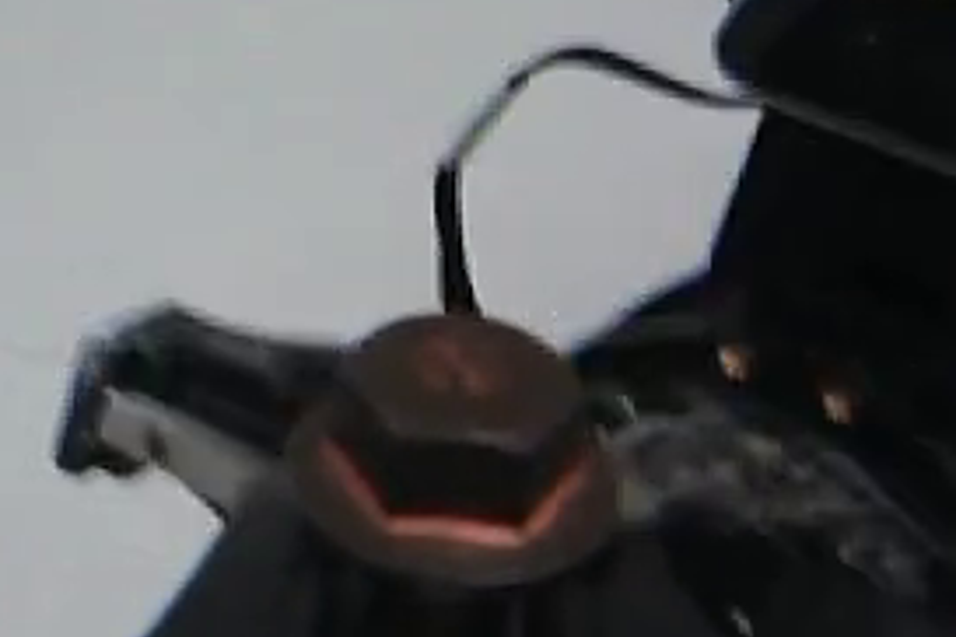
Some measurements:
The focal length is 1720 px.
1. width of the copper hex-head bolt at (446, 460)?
1.9 centimetres
